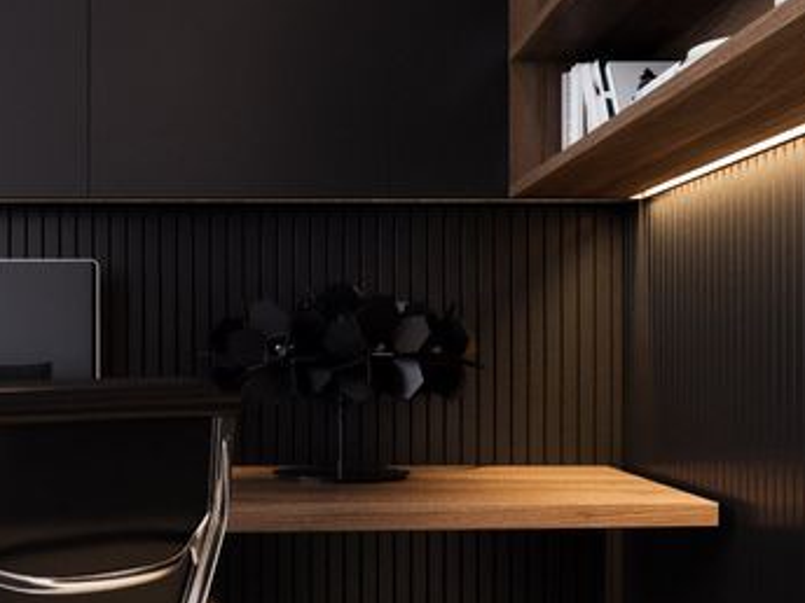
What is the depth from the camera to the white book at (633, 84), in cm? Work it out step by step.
Edges: (611, 113), (672, 62)
Physical size across the view: about 16.9 cm
Size in the image = sqrt((672 - 611)^2 + (113 - 62)^2) = 80 px
Focal length: about 1310 px
Depth = focal length * physical size / size in the image = 1310 * 16.9 / 80 = 276.7 cm
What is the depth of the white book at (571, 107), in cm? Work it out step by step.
Edges: (571, 67), (571, 145)
Physical size across the view: about 18.1 cm
Size in the image = 145 - 67 = 78 px
Depth = focal length * physical size / size in the image = 1310 * 18.1 / 78 = 304.0 cm
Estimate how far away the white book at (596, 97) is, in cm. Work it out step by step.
Edges: (587, 62), (598, 127)
Physical size across the view: about 14.5 cm
Size in the image = sqrt((598 - 587)^2 + (127 - 62)^2) = 66 px
Depth = focal length * physical size / size in the image = 1310 * 14.5 / 66 = 287.8 cm
